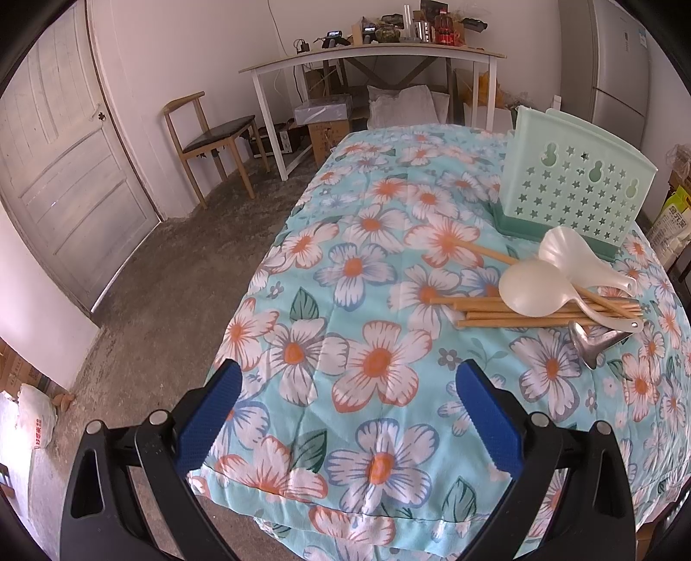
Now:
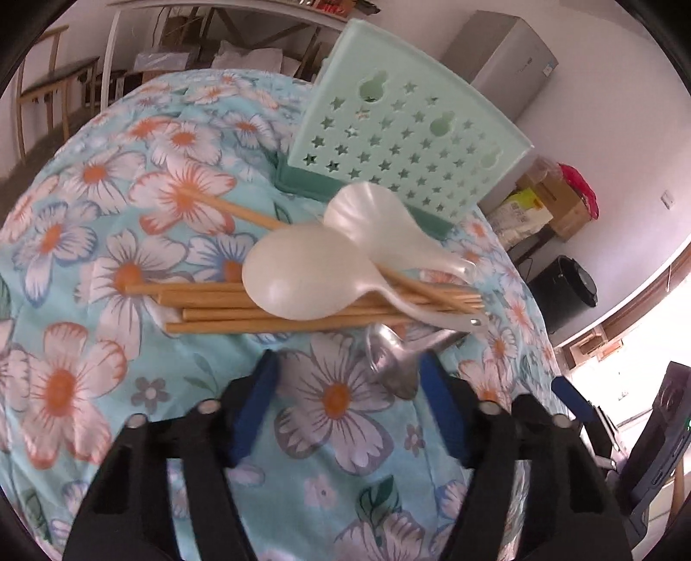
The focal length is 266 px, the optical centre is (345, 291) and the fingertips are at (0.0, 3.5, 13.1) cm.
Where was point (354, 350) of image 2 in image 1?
[561, 339]
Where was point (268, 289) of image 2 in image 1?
[514, 300]
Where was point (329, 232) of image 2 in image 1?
[544, 264]
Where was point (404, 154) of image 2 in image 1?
[577, 199]
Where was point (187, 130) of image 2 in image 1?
[426, 191]
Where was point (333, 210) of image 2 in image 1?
[543, 249]
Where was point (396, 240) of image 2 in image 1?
[582, 266]
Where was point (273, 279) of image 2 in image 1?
[517, 294]
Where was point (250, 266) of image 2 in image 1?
[503, 286]
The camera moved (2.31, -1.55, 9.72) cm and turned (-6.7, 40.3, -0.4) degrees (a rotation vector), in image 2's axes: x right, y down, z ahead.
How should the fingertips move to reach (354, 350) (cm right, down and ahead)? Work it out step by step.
Match in image 1: (561, 339)
Lens distortion: too large to triangulate
Depth by eye ≈ 13.7 cm
Right of the camera = (x - centre x) · depth / focal length = (354 - 345) · 13.7 / 266 = 0.5 cm
Down from the camera = (y - centre y) · depth / focal length = (350 - 291) · 13.7 / 266 = 3.0 cm
Offset = (right, down, depth) - fingertips = (0.5, 3.0, 13.7) - (0.0, 3.5, 13.1) = (0.5, -0.5, 0.6) cm
Between the fingers? maybe
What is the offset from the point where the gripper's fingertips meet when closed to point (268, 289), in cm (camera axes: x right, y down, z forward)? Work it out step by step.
Match in image 1: (514, 300)
Lens distortion: too large to triangulate
Depth by eye ≈ 11.5 cm
Right of the camera = (x - centre x) · depth / focal length = (268 - 345) · 11.5 / 266 = -3.3 cm
Down from the camera = (y - centre y) · depth / focal length = (289 - 291) · 11.5 / 266 = -0.1 cm
Offset = (right, down, depth) - fingertips = (-3.3, -0.1, 11.5) - (0.0, 3.5, 13.1) = (-3.3, -3.6, -1.6) cm
Between the fingers? no
